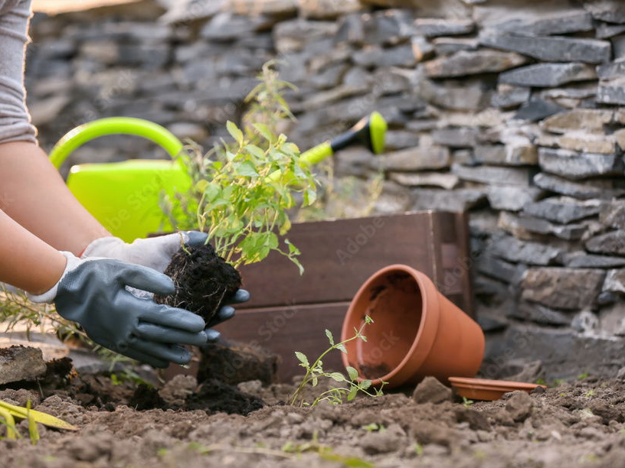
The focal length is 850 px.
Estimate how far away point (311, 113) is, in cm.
183.8
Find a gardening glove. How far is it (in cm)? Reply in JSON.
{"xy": [125, 310], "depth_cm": 96.0}
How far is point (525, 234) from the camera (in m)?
1.362
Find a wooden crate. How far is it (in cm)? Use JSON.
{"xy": [341, 275], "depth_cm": 127.1}
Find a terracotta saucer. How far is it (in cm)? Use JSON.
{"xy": [489, 388], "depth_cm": 104.9}
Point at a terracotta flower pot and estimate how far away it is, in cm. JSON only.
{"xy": [409, 330], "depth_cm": 121.7}
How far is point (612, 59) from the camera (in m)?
1.241
